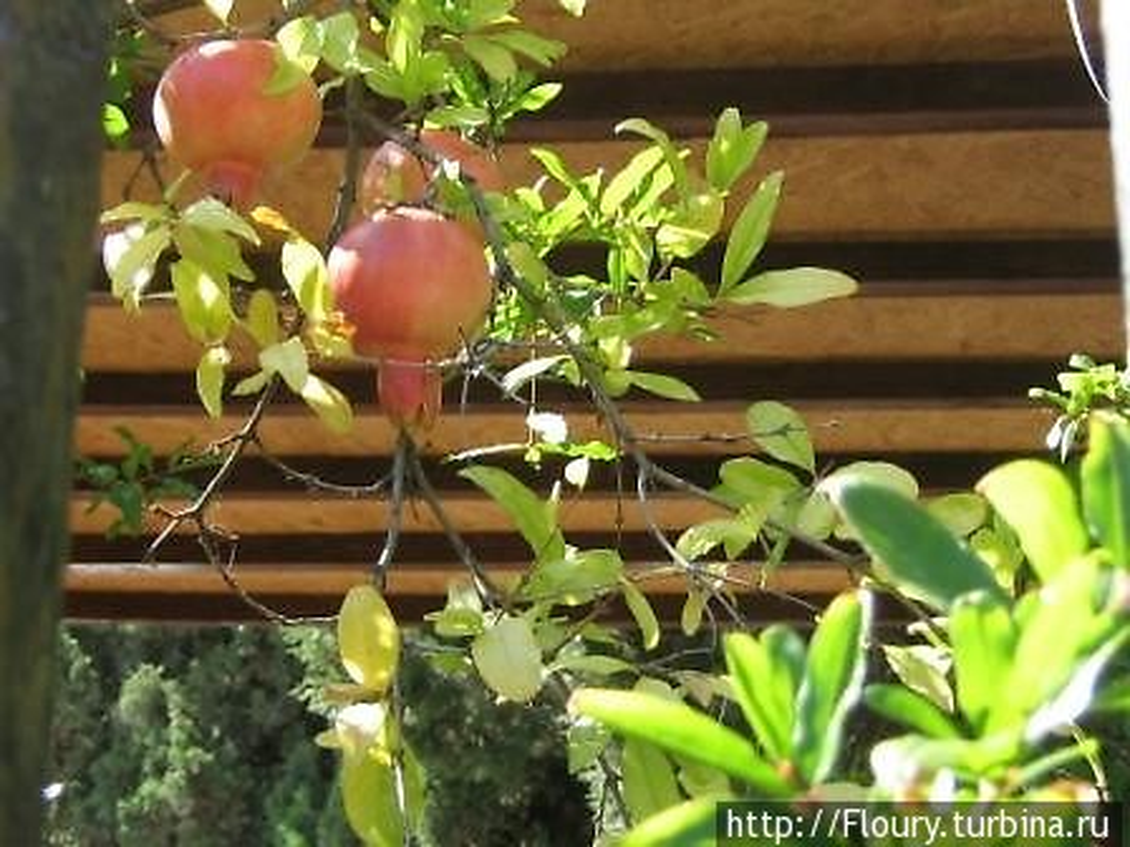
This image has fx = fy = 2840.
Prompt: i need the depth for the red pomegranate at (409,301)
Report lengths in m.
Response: 1.34

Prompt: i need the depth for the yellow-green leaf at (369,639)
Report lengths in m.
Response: 1.32

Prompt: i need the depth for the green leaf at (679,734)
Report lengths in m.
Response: 0.86

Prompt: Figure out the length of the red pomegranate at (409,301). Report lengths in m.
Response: 0.11

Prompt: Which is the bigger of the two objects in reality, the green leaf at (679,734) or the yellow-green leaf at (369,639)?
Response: green leaf

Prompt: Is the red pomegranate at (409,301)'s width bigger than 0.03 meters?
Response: yes

